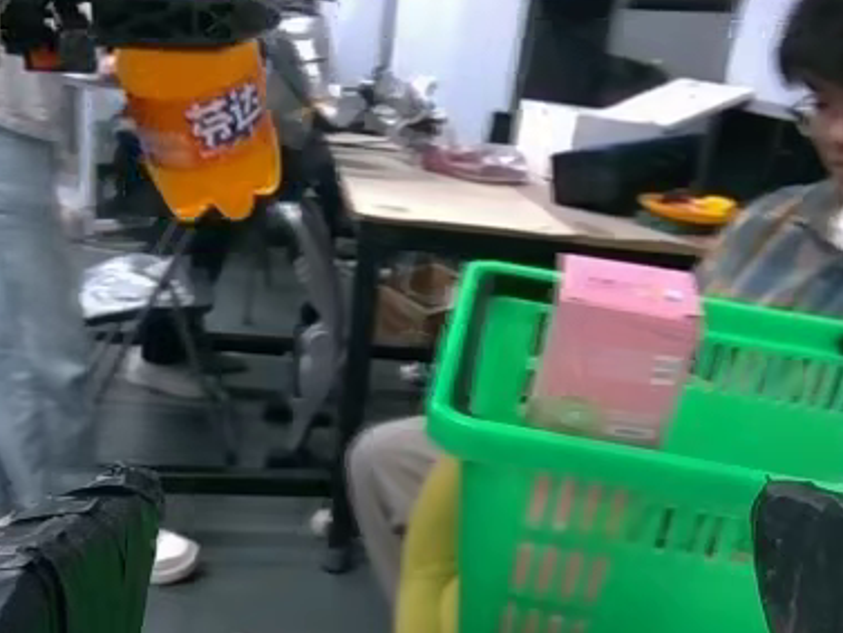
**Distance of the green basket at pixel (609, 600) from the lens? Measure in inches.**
The green basket at pixel (609, 600) sits about 19.8 in away.

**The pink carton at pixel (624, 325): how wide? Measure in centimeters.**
Roughly 7.5 cm.

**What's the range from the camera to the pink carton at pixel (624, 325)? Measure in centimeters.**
Roughly 45.9 cm.

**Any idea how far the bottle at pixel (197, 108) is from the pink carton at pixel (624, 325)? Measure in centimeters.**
Looks like 24.0 cm.

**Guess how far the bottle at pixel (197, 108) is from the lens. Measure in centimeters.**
Looks like 36.2 cm.

